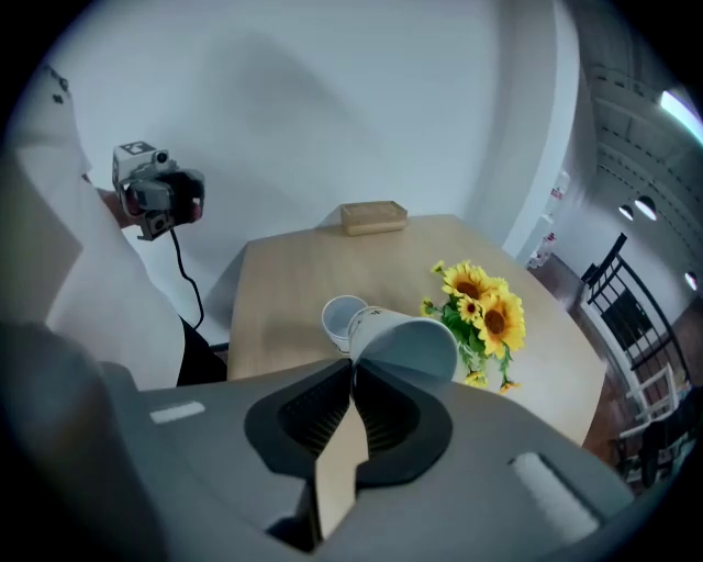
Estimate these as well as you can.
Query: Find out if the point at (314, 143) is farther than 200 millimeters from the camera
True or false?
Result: True.
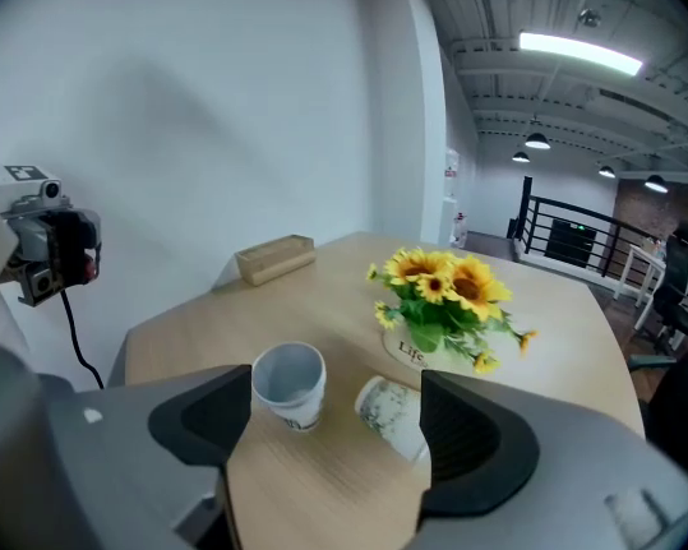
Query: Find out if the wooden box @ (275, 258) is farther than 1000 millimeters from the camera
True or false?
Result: False.
